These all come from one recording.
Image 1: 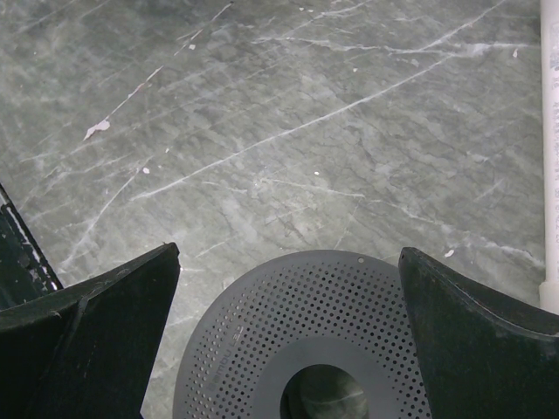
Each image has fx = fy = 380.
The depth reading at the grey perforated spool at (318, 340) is 9.4 inches.
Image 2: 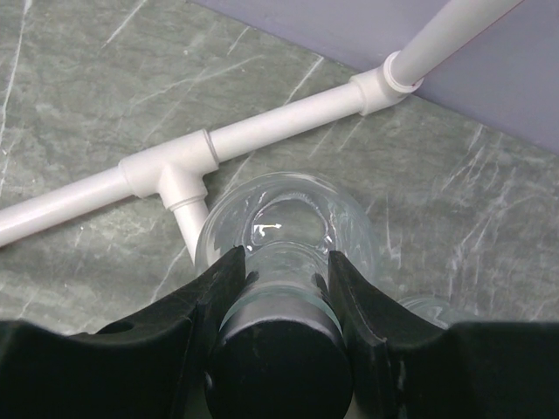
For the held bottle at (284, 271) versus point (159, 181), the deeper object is point (159, 181).
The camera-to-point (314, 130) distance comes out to 12.9 inches.
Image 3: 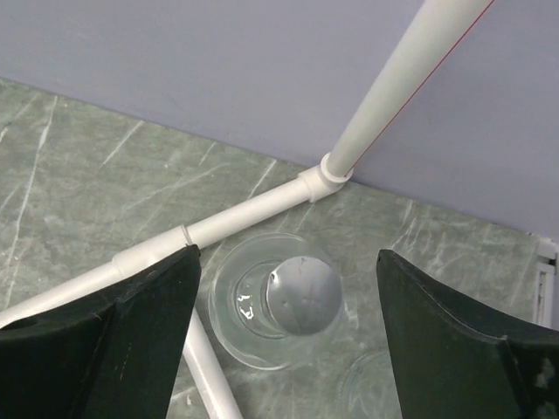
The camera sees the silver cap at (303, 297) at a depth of 6.0 inches.
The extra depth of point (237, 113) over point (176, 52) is 2.6 inches.
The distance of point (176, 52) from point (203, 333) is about 9.4 inches.
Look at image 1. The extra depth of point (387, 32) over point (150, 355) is 8.9 inches.
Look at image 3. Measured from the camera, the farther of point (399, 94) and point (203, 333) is point (203, 333).
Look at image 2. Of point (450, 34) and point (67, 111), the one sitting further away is point (67, 111).
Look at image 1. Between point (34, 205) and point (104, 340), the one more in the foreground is point (104, 340).
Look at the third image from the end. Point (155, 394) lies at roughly 12.8 inches from the camera.
